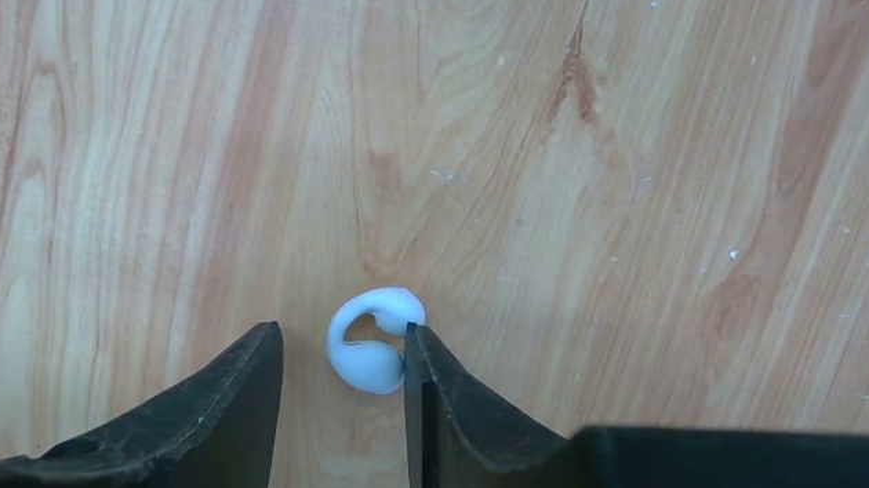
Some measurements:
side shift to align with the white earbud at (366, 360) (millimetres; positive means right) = 8
